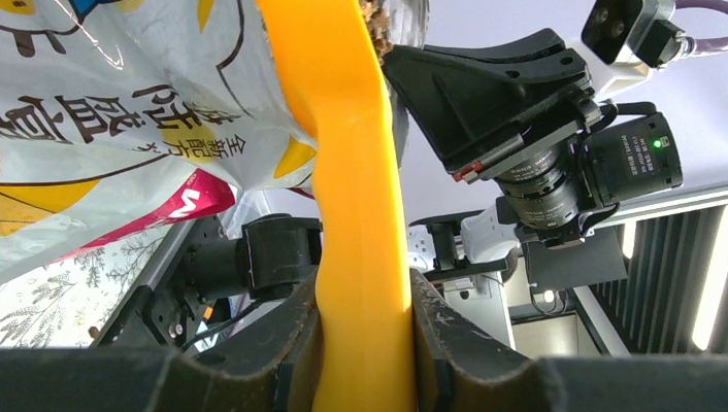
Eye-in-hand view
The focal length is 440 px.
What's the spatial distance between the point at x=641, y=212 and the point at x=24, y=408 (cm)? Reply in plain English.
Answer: The point at x=641, y=212 and the point at x=24, y=408 sit about 92.8 centimeters from each other.
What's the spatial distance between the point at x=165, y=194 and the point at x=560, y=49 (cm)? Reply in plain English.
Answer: The point at x=165, y=194 and the point at x=560, y=49 sit about 24.8 centimeters from each other.
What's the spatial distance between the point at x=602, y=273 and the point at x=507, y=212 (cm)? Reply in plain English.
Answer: The point at x=602, y=273 and the point at x=507, y=212 sit about 60.9 centimeters from each other.
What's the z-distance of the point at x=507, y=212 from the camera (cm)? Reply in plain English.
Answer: The depth of the point at x=507, y=212 is 46.5 centimeters.
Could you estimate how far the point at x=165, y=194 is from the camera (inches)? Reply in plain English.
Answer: The point at x=165, y=194 sits 9.0 inches from the camera.
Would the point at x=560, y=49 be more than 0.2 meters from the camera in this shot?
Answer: Yep.
